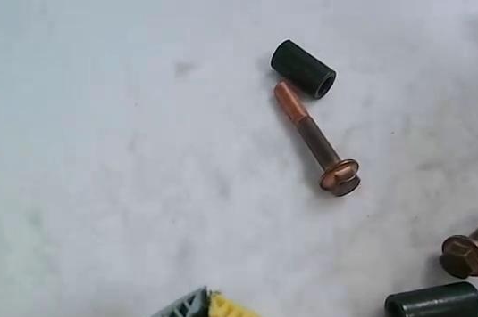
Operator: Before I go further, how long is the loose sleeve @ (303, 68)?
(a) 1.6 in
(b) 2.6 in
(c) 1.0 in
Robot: a
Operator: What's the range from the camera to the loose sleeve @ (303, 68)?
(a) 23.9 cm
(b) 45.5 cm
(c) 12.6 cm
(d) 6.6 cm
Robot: a
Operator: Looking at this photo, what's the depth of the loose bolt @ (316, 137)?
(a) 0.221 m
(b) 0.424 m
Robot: a
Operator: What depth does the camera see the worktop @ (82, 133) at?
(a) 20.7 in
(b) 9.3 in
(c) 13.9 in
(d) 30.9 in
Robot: b
